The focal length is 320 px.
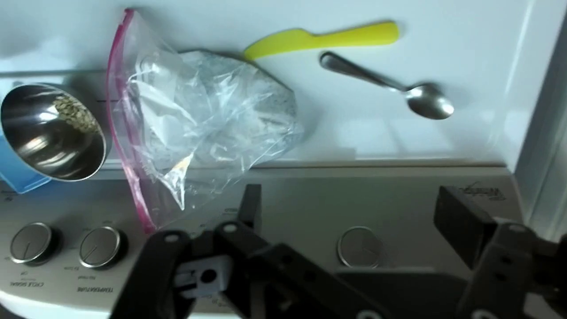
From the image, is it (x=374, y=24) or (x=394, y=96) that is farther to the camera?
(x=394, y=96)

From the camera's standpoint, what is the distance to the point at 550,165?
0.447 meters

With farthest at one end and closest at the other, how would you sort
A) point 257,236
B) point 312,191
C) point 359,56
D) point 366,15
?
point 312,191 → point 359,56 → point 366,15 → point 257,236

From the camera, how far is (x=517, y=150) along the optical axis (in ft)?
1.355

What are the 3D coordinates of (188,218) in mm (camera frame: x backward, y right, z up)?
(-407, -122, -73)

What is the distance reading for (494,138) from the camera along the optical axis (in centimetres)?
40.8

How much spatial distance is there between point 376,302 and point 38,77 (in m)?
0.489

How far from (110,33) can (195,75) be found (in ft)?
0.418

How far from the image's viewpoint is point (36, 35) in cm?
38.4

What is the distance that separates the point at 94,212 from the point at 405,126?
41.5 centimetres

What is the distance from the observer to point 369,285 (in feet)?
0.294

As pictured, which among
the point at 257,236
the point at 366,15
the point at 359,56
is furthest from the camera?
the point at 359,56

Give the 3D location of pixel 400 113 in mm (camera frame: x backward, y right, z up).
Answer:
(-401, 141, 58)

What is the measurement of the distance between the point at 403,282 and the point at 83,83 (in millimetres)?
449

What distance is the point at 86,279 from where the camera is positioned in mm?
381

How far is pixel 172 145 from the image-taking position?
1.252 feet

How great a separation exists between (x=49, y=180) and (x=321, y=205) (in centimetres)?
38.2

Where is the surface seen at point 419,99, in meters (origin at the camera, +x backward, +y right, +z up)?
(-0.380, 0.156, 0.072)

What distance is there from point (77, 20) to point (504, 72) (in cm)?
49.0

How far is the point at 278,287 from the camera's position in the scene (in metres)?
0.084

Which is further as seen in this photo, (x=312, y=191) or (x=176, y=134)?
(x=312, y=191)

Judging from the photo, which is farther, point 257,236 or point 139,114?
point 139,114

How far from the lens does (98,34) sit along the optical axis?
37.9 centimetres
